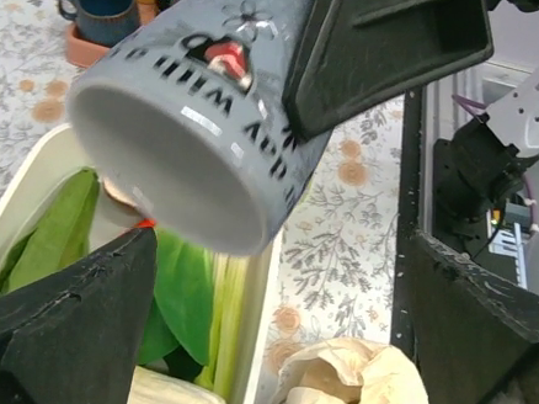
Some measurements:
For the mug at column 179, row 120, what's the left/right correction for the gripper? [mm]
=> left 22 millimetres
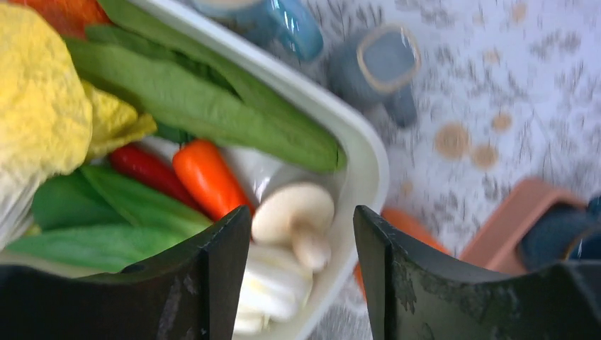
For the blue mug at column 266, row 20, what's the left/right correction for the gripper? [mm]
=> left 25 millimetres
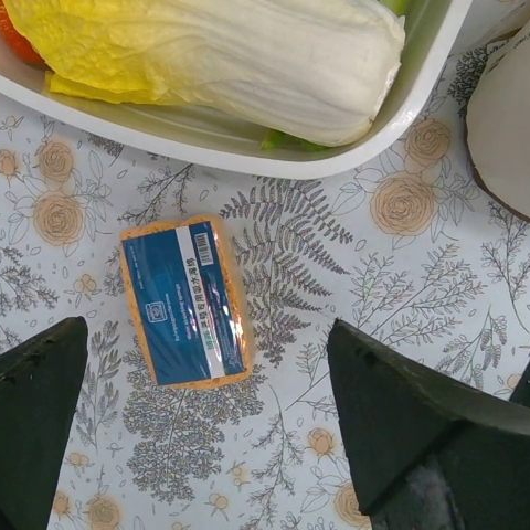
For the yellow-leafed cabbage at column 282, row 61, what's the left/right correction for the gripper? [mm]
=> right 34 millimetres
